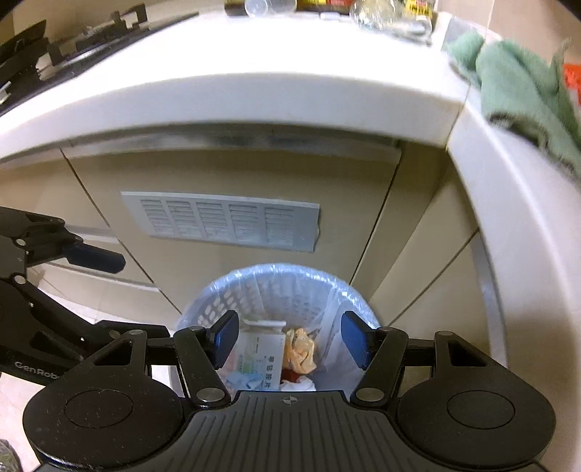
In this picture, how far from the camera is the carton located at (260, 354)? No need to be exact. Somewhere near 38cm.
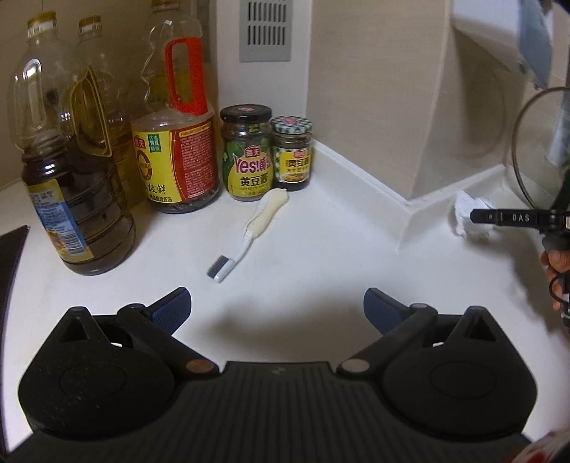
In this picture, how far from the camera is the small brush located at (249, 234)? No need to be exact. Somewhere near 31cm.
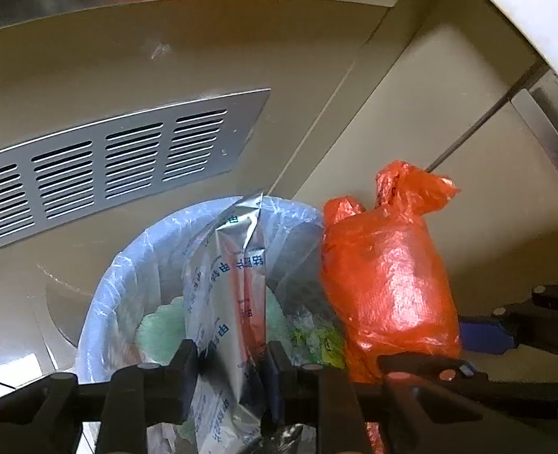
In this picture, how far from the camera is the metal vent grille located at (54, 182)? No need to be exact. Somewhere near 18cm.
